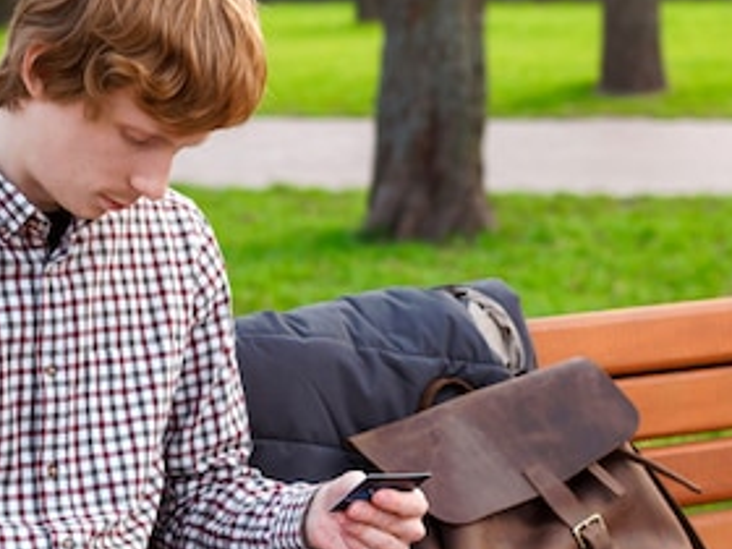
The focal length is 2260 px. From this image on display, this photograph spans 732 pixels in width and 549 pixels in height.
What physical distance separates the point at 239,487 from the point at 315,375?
335 mm

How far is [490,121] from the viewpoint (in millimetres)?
15112

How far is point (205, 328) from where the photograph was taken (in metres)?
2.84

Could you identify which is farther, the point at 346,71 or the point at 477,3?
the point at 346,71

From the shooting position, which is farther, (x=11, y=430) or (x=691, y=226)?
(x=691, y=226)

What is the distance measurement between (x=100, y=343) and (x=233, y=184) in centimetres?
905

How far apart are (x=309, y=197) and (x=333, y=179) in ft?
3.99

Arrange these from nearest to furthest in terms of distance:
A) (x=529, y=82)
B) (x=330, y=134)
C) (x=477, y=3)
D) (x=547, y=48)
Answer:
(x=477, y=3)
(x=330, y=134)
(x=529, y=82)
(x=547, y=48)

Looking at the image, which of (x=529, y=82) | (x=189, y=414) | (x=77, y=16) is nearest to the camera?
(x=77, y=16)

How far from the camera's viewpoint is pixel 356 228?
31.4 ft

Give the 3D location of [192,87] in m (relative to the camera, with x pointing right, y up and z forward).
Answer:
(-0.19, 0.20, 2.40)

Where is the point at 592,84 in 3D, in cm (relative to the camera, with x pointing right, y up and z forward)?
(169, 142, 1704)

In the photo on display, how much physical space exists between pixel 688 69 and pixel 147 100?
16292 millimetres

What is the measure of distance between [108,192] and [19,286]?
0.17m

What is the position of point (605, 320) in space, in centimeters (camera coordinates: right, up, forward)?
(37, -7, 354)

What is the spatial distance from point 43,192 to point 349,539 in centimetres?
55

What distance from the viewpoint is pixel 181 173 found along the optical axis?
12.5 metres

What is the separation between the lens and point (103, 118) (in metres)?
2.44

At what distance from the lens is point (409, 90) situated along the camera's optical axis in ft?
29.9

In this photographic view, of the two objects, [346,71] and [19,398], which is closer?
[19,398]

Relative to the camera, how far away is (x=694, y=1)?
1103 inches

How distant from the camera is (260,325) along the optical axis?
10.5 ft

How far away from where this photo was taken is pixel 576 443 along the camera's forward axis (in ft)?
10.4
